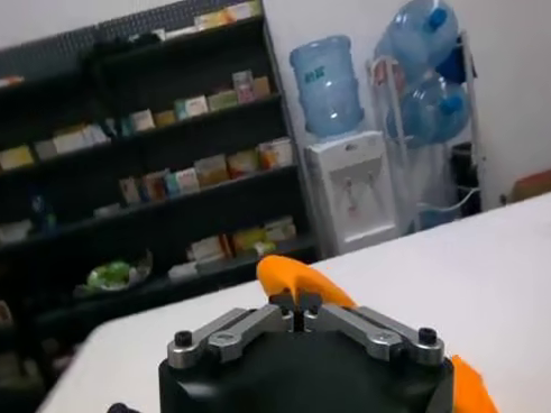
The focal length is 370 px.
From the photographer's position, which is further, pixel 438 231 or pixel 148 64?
pixel 148 64

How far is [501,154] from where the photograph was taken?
205.0cm

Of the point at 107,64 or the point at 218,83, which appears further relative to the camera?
the point at 218,83

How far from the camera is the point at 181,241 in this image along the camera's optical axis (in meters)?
1.94

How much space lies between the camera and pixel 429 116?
1.53 meters

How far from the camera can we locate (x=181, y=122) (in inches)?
62.86

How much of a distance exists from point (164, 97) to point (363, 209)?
108.2cm

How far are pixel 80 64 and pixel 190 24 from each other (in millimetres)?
518

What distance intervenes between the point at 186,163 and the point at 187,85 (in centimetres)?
37.6

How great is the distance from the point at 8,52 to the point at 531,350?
2165mm

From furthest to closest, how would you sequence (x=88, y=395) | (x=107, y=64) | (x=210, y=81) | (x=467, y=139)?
(x=467, y=139) > (x=210, y=81) > (x=107, y=64) > (x=88, y=395)

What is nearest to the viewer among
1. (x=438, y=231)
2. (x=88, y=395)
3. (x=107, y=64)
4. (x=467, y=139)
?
(x=88, y=395)

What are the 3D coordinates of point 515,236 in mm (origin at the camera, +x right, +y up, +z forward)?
(408, -51, 620)

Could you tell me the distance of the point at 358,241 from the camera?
1673 mm

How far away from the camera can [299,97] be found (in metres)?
1.63

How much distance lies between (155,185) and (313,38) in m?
1.05

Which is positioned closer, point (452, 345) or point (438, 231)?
point (452, 345)

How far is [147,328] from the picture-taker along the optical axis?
670mm

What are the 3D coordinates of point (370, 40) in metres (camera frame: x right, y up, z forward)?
(0.469, 0.813, 1.811)

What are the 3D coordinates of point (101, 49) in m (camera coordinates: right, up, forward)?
(-0.741, 0.665, 1.564)

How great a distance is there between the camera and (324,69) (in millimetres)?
1523

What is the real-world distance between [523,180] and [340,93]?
1.26 m

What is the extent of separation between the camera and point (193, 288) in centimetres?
183.4
